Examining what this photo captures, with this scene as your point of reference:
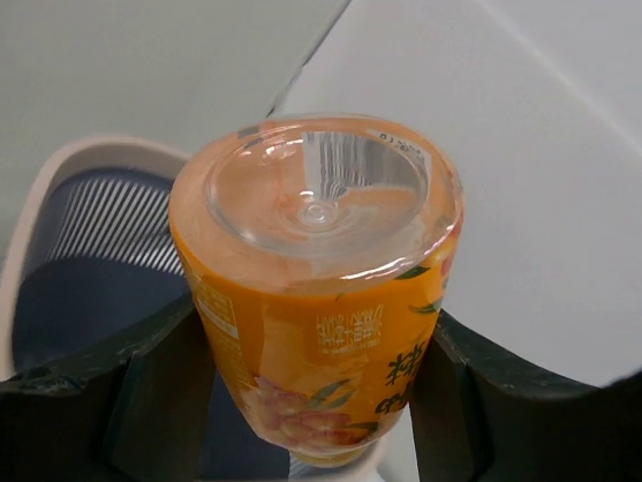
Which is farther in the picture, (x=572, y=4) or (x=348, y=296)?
(x=572, y=4)

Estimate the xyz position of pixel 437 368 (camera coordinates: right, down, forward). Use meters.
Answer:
(0.025, 0.028, 0.097)

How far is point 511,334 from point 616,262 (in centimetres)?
14.8

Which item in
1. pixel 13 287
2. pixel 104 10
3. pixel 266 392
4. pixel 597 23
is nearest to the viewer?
pixel 266 392

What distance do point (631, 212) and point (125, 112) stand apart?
0.56 meters

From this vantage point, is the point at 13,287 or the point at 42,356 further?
the point at 42,356

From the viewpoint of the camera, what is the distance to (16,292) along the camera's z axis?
0.693 ft

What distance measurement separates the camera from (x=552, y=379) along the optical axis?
73 mm

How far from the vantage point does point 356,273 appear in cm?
8.1

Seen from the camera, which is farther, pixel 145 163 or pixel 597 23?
pixel 597 23

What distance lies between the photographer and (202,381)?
4.86 inches

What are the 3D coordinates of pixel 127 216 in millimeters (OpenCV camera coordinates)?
(-157, -20, 370)

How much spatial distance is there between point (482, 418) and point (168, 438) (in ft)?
0.22

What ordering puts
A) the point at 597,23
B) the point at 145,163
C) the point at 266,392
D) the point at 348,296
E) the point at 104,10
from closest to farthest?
1. the point at 348,296
2. the point at 266,392
3. the point at 145,163
4. the point at 104,10
5. the point at 597,23

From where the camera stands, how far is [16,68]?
380mm

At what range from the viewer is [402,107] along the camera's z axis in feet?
1.92

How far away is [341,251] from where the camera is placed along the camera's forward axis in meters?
0.09

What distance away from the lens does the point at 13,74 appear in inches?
15.05

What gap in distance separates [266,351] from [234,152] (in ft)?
0.15

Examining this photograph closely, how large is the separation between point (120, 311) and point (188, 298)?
1.131ft

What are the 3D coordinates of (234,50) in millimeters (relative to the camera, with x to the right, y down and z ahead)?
(-102, -224, 535)

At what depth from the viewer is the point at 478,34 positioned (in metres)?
0.52

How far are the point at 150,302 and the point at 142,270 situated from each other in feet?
0.14
